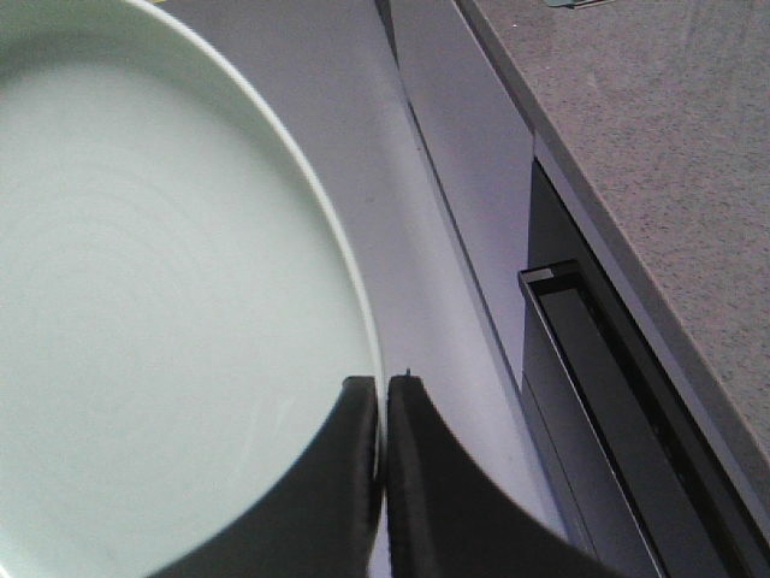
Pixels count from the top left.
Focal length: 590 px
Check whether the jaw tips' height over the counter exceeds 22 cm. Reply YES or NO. YES
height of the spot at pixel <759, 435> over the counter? 0.0 cm
